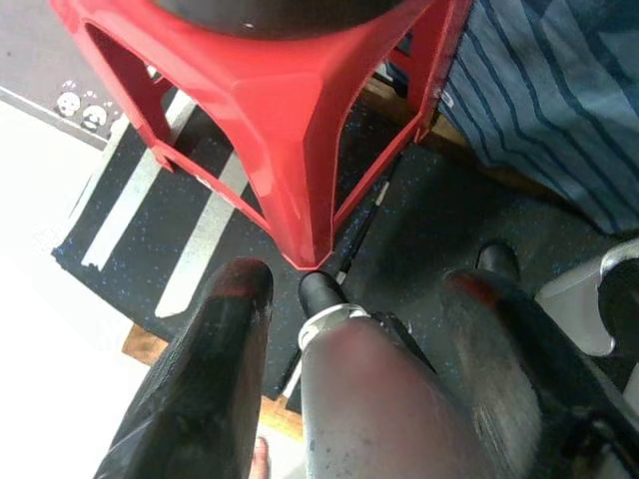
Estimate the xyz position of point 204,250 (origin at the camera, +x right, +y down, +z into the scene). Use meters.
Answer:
(-0.197, 0.021, 0.679)

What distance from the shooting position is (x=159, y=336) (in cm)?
67.3

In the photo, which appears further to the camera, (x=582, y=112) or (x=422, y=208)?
(x=422, y=208)

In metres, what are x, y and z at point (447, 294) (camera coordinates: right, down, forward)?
(0.030, 0.014, 0.097)

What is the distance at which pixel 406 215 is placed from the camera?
2.235 ft

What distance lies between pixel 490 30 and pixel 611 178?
0.242 metres

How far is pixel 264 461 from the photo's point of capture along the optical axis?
23.84 inches

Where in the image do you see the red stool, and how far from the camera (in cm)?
(289, 130), 23.8 cm

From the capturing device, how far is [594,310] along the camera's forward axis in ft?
1.216

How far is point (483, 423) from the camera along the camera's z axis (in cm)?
7.8

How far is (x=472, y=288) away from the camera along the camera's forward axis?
0.085 m

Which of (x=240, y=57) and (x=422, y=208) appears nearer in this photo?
(x=240, y=57)

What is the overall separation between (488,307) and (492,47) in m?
0.445

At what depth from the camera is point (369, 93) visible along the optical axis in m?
0.692

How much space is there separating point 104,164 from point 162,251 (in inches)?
7.12

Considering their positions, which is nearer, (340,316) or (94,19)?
(94,19)

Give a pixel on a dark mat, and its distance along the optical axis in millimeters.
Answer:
[160, 220], 684 millimeters

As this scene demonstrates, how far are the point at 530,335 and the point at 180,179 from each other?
68.7 centimetres

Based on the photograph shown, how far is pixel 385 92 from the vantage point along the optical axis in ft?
2.270
